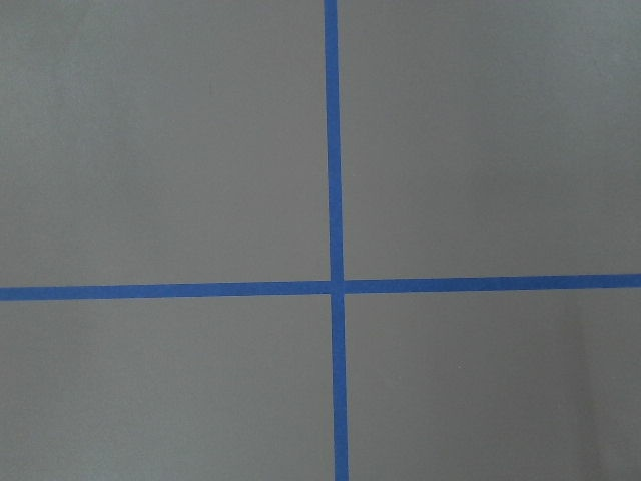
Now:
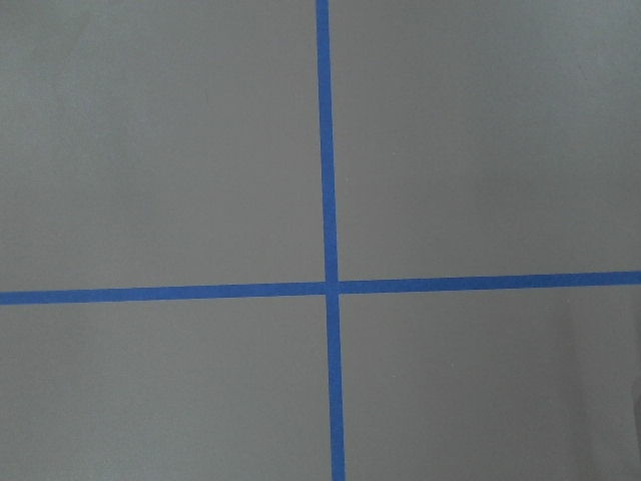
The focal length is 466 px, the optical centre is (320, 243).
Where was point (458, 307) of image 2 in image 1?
[466, 308]
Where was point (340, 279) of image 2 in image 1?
[345, 277]
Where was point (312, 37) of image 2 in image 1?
[320, 28]
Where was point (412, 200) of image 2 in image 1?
[420, 198]
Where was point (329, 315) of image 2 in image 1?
[333, 314]
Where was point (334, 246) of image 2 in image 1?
[339, 243]
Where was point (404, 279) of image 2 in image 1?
[411, 278]
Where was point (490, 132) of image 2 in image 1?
[501, 129]
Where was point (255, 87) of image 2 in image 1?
[260, 79]
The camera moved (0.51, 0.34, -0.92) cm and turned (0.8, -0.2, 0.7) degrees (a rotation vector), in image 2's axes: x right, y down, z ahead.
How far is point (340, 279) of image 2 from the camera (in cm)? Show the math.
Same point in image 1: (345, 277)
Lens distortion: small
With the camera's turn undone = (345, 277) rotated by (-0.8, 0.2, -0.7) degrees = (347, 283)
Shift in x = 347 − 340 = 7 px, too small to triangulate
Depth ≈ 36.1 cm
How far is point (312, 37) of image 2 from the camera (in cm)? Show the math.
Same point in image 1: (320, 28)
Lens distortion: small
With the camera's turn undone = (320, 28) rotated by (-0.8, 0.2, -0.7) degrees = (319, 36)
Shift in x = 319 − 312 = 7 px, too small to triangulate
Depth ≈ 37.2 cm
